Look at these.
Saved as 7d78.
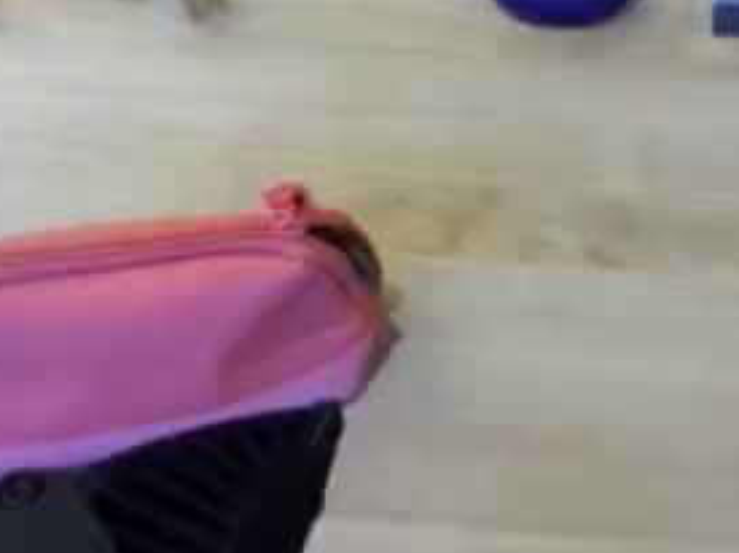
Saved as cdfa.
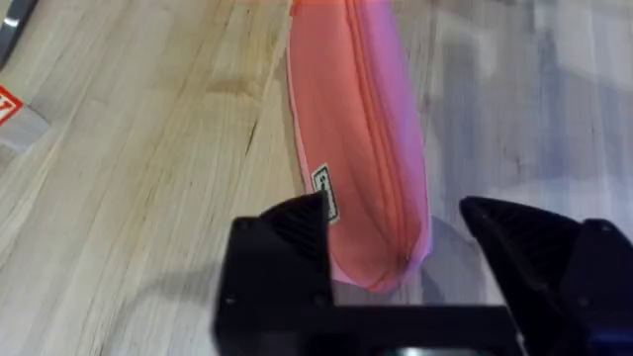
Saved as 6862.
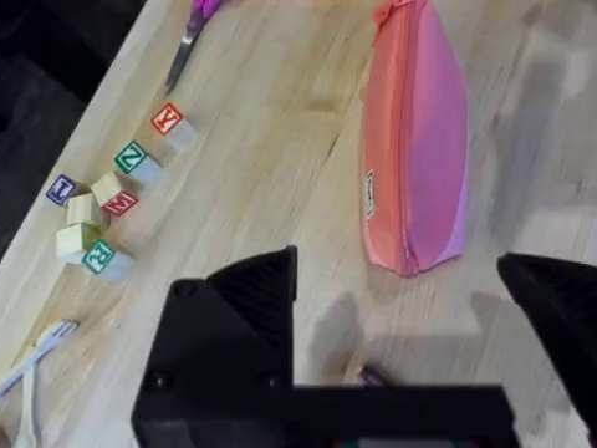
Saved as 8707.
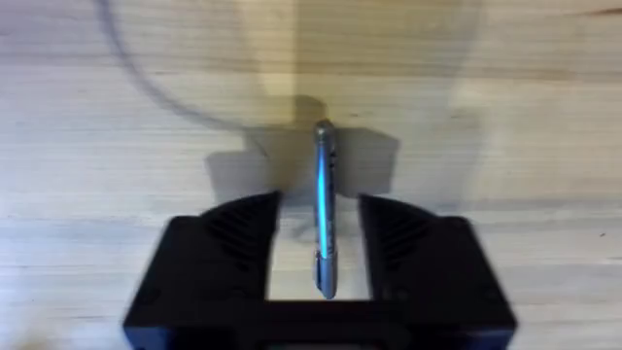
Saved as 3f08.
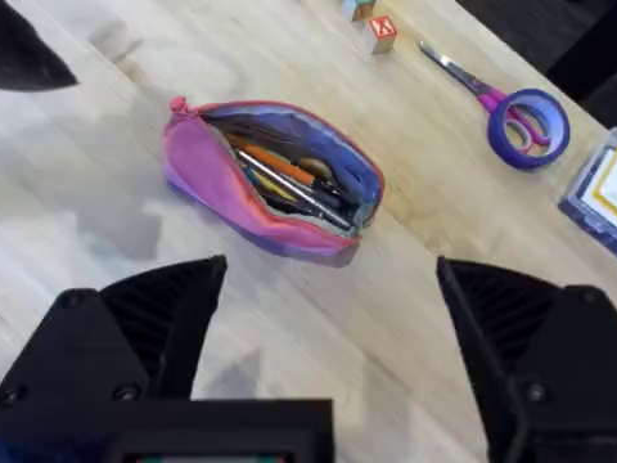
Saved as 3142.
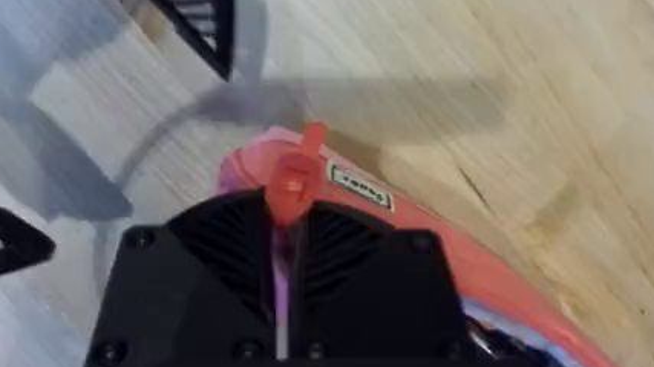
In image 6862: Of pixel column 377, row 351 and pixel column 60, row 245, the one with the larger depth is pixel column 60, row 245.
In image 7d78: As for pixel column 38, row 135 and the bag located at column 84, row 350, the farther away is pixel column 38, row 135.
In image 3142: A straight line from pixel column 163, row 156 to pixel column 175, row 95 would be 3.5 centimetres long.
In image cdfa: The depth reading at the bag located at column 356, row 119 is 20.5 centimetres.
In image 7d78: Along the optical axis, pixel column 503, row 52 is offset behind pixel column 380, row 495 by 13.1 centimetres.
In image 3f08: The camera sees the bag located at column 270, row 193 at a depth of 48.0 centimetres.
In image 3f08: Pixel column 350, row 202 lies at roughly 49.1 centimetres from the camera.
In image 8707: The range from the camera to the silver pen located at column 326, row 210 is 20.6 centimetres.
